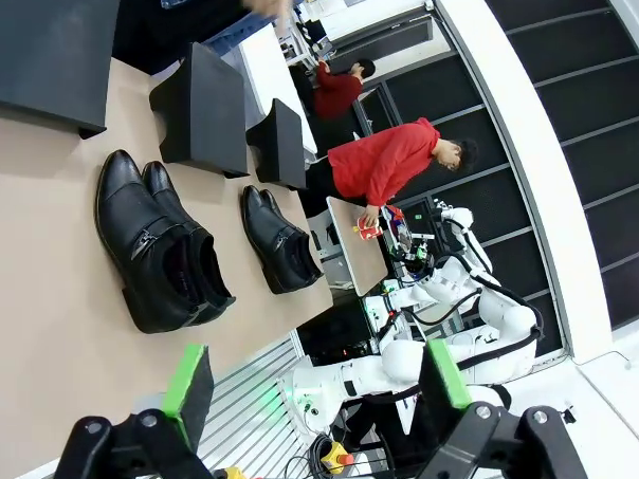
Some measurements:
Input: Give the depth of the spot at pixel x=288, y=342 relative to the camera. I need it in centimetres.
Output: Approximately 117.1 cm.
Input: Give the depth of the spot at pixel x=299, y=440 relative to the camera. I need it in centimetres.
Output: Approximately 100.9 cm.
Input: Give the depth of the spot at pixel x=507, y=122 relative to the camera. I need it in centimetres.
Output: Approximately 410.0 cm.
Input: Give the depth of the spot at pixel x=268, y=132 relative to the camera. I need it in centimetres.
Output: Approximately 103.9 cm.
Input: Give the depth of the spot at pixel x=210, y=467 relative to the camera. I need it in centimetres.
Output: Approximately 66.5 cm.
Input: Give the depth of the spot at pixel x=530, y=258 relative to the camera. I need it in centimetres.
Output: Approximately 430.7 cm.
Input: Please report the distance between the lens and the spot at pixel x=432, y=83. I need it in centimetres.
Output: Approximately 462.8 cm.
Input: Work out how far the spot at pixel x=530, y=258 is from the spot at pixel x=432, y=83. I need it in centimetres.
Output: Approximately 259.3 cm.
